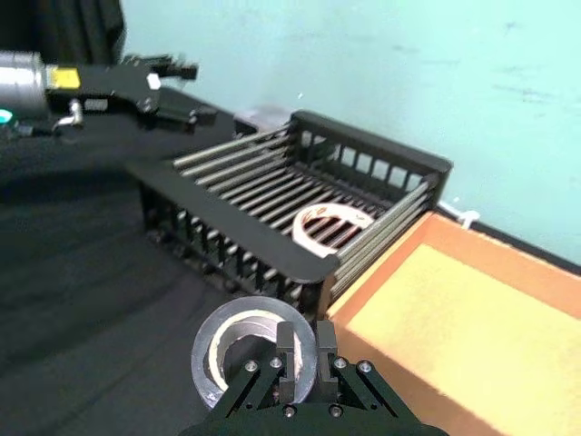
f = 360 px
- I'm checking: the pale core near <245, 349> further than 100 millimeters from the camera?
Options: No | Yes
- Yes
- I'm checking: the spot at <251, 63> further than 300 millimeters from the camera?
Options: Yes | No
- Yes
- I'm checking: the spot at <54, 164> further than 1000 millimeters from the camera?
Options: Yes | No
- No
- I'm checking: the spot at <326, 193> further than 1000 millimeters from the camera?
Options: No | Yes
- No
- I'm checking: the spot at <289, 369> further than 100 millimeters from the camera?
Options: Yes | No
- Yes
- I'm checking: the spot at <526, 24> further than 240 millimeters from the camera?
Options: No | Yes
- Yes
